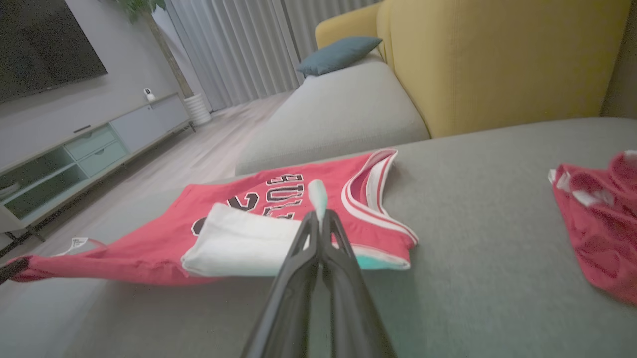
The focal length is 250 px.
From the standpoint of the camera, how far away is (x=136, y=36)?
276.7 cm

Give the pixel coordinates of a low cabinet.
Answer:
[74, 163]

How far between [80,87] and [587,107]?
11.022ft

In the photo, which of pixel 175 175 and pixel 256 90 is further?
pixel 256 90

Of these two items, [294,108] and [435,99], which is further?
[294,108]

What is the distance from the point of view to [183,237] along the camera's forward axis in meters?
0.33

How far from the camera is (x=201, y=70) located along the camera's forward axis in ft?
12.28

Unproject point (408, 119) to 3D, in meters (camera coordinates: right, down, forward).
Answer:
(0.230, -0.204, 0.630)

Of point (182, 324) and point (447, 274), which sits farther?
point (182, 324)

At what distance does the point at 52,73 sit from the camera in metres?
1.91

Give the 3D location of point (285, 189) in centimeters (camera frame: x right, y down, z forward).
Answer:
(-5.1, -1.4, 37.2)

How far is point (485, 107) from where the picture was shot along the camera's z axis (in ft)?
1.57

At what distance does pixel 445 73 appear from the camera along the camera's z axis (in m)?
0.49

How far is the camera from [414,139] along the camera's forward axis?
1.997 feet

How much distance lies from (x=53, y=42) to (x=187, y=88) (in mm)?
1367

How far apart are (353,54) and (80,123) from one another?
2490mm

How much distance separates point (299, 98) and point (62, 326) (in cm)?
103.8

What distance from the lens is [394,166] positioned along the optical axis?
36.6 cm
